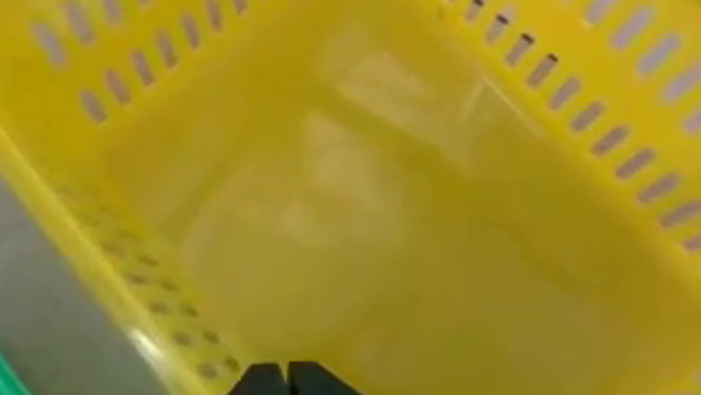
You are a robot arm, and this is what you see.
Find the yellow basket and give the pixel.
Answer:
[444, 208]
